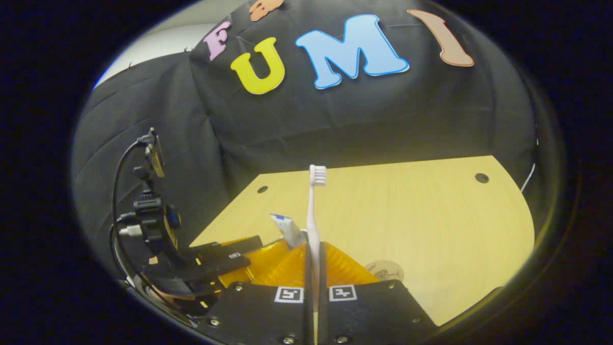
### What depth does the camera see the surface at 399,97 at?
401 mm or so.

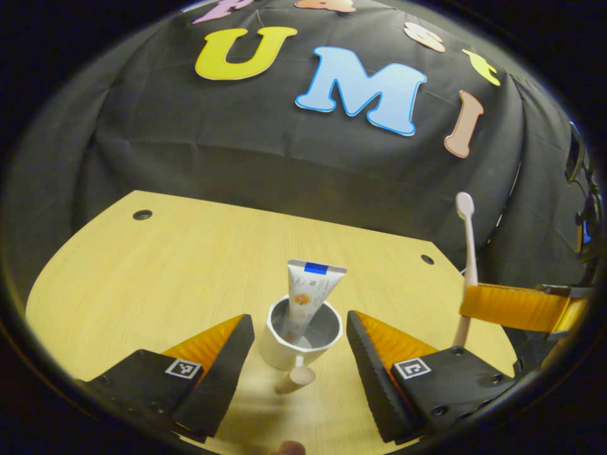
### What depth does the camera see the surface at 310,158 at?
535 mm or so.

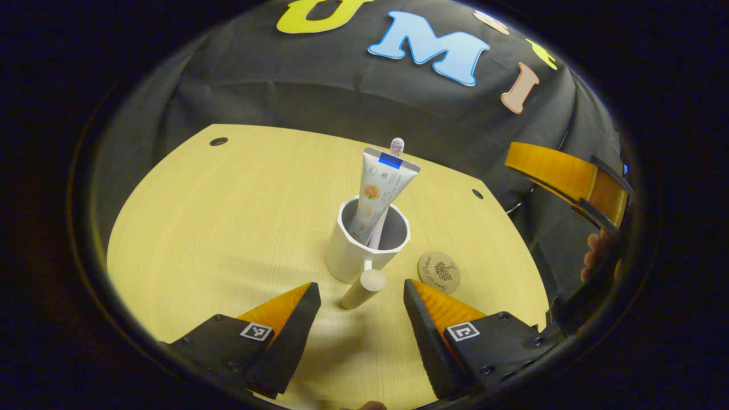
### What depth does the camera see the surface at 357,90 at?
431 mm or so.

